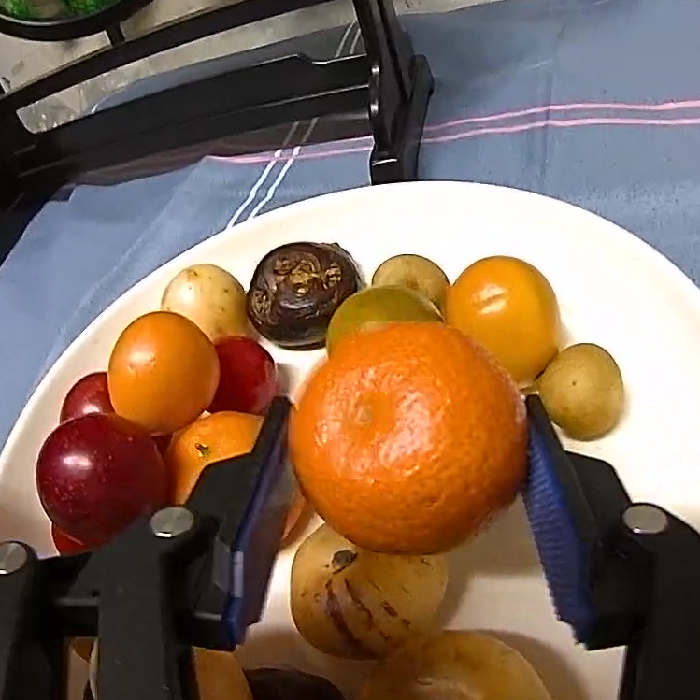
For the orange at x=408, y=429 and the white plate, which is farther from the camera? white plate
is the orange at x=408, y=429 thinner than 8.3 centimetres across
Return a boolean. true
